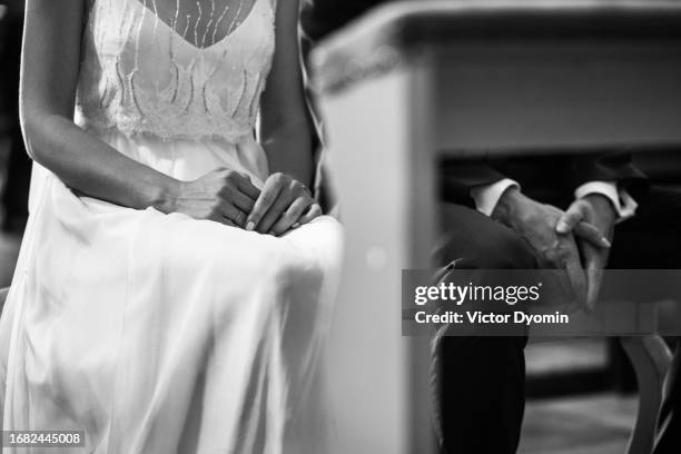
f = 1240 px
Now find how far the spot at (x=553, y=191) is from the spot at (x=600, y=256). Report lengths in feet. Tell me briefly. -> Approximately 0.4 feet.
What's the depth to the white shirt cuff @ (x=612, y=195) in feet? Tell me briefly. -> 5.2 feet.
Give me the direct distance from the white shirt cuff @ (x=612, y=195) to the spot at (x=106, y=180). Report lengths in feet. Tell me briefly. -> Around 2.1 feet, point to point.
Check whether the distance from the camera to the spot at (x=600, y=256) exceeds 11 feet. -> No
